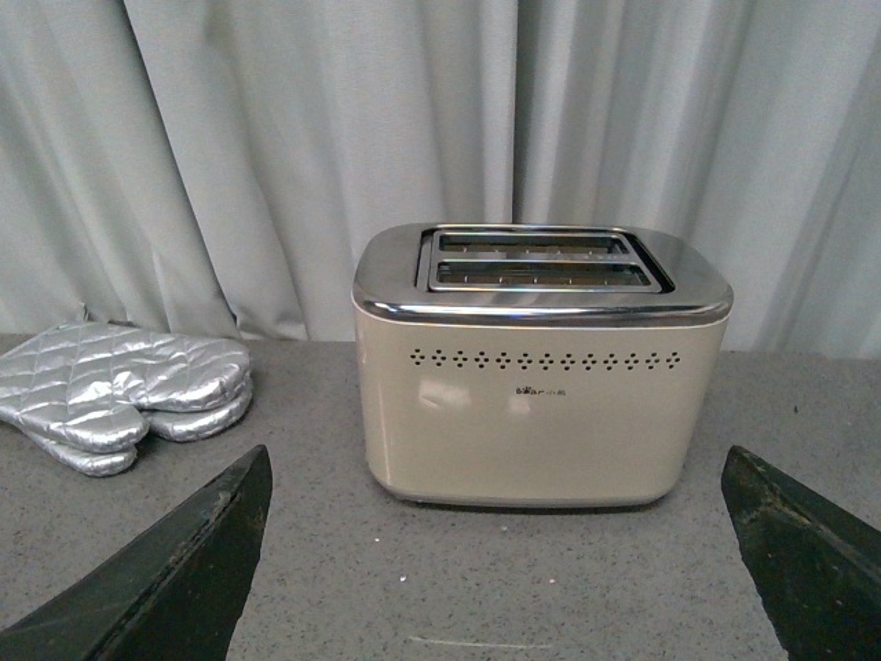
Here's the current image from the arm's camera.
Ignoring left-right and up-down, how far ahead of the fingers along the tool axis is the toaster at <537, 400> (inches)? 8.5 inches.
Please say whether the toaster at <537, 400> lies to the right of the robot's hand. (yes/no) Yes.
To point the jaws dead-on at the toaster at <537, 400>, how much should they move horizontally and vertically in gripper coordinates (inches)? Right by 2.2 inches; down by 5.8 inches.
